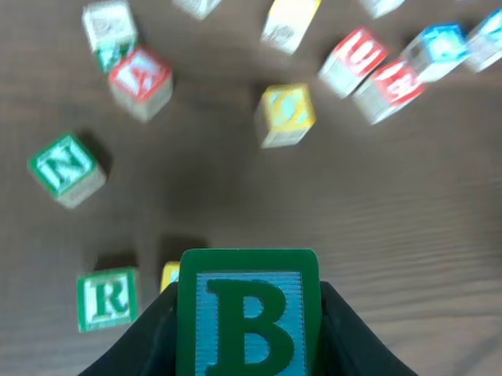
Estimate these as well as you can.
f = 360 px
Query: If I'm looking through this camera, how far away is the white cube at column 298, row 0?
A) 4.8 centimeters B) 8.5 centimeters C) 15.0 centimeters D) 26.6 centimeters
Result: D
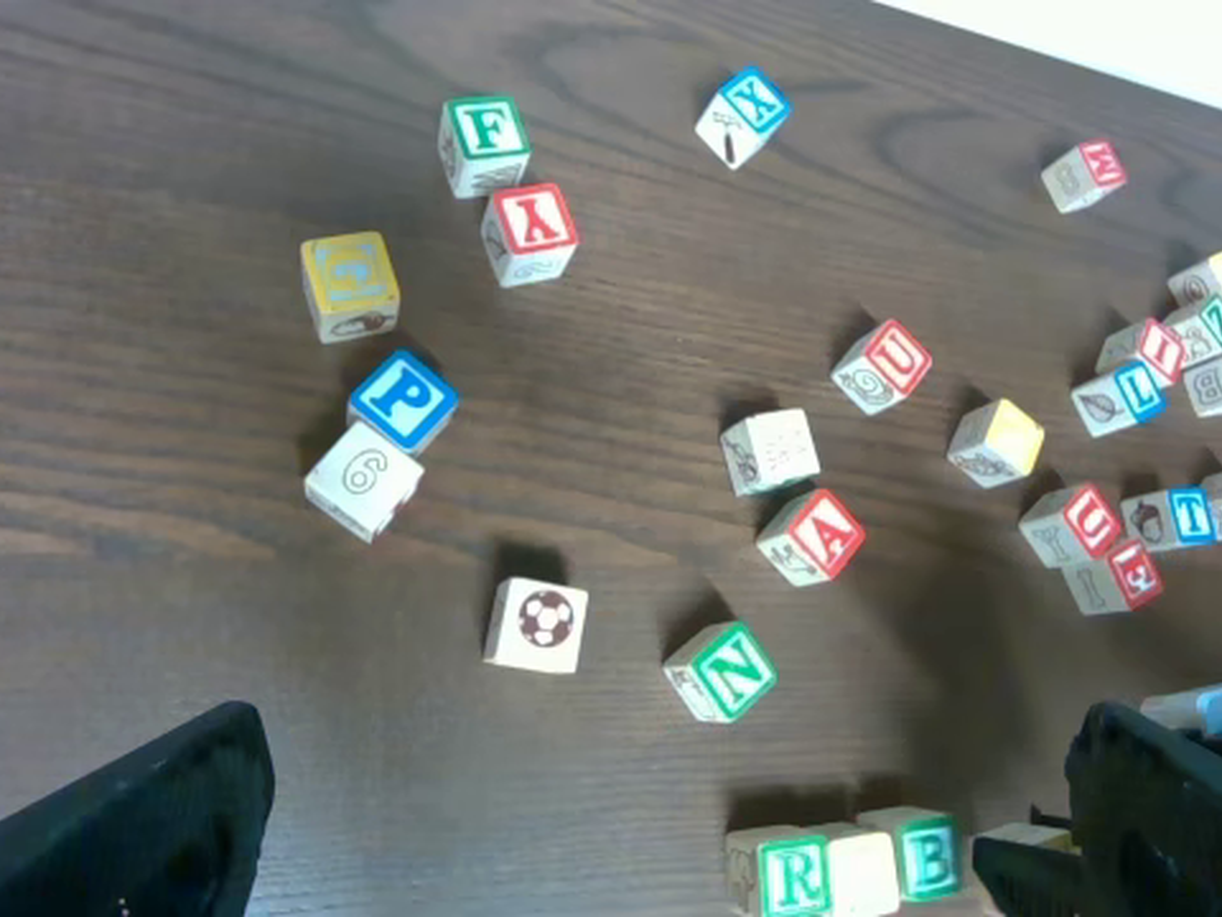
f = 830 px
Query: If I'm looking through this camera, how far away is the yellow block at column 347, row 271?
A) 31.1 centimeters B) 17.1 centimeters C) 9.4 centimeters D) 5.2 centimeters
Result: A
